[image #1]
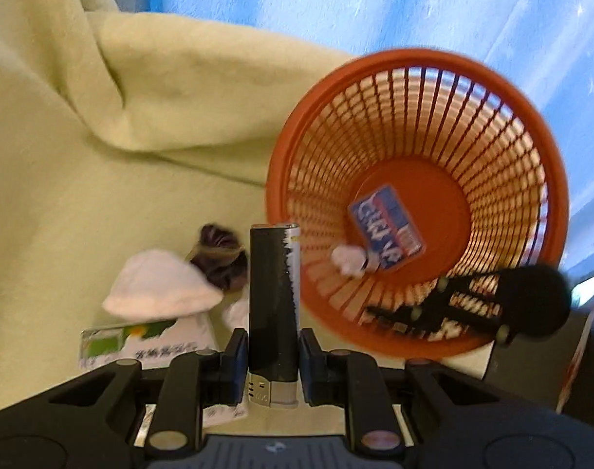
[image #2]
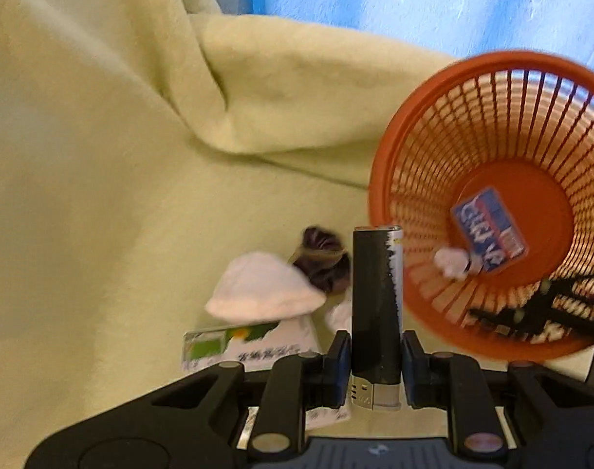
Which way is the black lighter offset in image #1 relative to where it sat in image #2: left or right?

left

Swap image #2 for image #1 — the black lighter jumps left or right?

left

